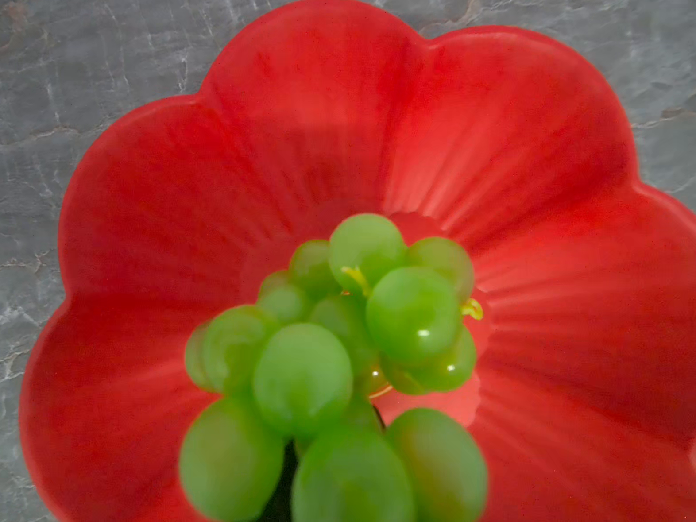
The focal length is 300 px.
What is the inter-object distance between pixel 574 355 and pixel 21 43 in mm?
326

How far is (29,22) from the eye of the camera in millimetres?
155

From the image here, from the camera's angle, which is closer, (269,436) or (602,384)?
(269,436)

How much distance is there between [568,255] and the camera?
137mm

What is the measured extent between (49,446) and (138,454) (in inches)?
1.21

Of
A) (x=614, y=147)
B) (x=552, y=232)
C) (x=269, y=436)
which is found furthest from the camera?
(x=552, y=232)

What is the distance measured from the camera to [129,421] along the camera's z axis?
0.120m

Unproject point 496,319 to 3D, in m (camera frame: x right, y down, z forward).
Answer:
(0.073, 0.027, 0.156)

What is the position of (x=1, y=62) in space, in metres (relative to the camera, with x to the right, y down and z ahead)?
(-0.201, -0.108, 0.154)

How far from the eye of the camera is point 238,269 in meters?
0.153

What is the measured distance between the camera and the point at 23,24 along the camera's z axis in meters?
0.155

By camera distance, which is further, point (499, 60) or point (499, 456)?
point (499, 456)

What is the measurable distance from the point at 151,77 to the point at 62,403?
157mm

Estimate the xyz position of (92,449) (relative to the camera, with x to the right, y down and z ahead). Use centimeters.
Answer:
(-10.1, 7.0, 11.0)

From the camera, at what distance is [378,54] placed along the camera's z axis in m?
0.116

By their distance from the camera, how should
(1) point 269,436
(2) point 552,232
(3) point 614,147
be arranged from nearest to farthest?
(1) point 269,436 → (3) point 614,147 → (2) point 552,232

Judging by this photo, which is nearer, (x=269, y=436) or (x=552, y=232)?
(x=269, y=436)

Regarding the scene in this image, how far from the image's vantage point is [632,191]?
0.115m

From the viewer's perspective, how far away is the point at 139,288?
0.124 metres

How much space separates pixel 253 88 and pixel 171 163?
0.045 metres

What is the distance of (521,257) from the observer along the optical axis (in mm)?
147

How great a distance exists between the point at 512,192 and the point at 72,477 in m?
0.207

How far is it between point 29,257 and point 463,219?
0.236m
